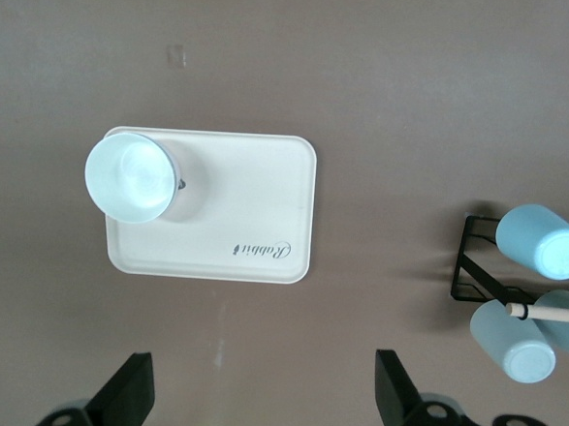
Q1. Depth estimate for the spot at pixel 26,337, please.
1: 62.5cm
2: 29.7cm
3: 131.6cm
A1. 1

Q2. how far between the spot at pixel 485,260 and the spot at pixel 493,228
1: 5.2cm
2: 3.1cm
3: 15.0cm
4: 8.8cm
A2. 1

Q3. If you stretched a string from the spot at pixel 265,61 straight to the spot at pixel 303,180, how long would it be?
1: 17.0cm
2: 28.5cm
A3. 1

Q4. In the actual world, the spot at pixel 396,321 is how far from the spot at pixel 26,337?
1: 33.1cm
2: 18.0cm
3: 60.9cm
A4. 3

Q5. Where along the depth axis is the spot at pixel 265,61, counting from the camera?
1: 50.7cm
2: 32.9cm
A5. 1

